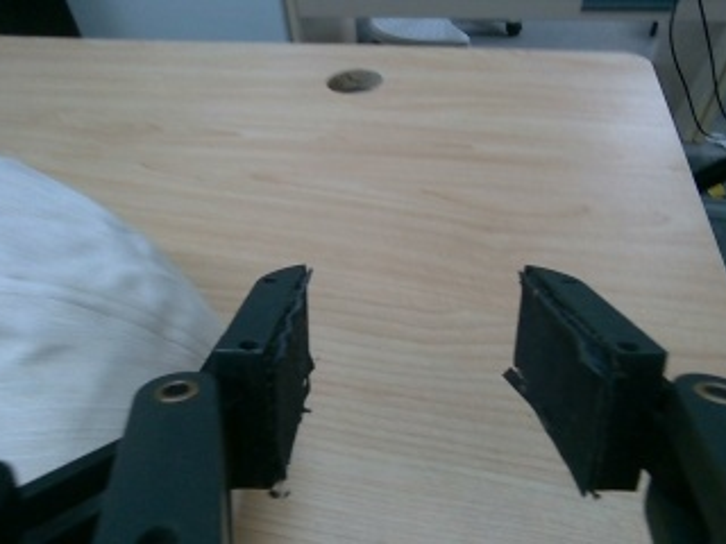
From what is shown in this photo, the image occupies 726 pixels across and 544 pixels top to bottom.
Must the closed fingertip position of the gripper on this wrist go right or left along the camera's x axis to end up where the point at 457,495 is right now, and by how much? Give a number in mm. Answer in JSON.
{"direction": "right", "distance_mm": 23}

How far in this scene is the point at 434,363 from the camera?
0.708ft

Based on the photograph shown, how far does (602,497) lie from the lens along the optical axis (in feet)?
0.556

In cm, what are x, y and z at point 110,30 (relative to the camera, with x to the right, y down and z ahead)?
(-69.0, -66.1, 135.0)

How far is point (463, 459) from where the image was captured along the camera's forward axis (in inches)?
7.24

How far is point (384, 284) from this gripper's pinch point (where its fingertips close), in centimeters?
14.1

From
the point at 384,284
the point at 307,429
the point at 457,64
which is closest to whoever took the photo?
the point at 307,429

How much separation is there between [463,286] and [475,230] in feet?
0.147

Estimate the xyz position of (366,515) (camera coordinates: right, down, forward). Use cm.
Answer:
(0.1, 8.6, 17.2)

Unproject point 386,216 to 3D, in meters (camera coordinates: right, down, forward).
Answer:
(0.014, -0.033, 0.293)

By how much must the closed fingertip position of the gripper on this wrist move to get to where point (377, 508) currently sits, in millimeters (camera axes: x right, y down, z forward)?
(-5, 77, 62)

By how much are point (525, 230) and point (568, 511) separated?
15.2 centimetres

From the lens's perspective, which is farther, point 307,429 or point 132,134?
point 132,134

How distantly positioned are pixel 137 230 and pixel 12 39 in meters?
0.490

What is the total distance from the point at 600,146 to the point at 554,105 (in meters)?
0.065

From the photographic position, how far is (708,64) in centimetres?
111.9

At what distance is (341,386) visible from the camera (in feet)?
0.694

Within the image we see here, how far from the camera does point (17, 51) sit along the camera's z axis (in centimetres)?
56.9

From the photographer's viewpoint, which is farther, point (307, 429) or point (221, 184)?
point (221, 184)

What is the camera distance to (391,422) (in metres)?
0.197

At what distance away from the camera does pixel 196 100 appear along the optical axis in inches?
17.03

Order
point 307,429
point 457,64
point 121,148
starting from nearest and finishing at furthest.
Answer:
point 307,429 → point 121,148 → point 457,64

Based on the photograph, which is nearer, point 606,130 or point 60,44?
point 606,130

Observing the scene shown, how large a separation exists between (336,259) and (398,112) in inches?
6.84

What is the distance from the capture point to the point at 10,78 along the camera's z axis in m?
0.510

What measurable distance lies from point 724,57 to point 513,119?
3.502ft

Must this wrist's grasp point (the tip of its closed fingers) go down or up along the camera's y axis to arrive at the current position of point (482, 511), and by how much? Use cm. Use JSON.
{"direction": "down", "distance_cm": 7.7}
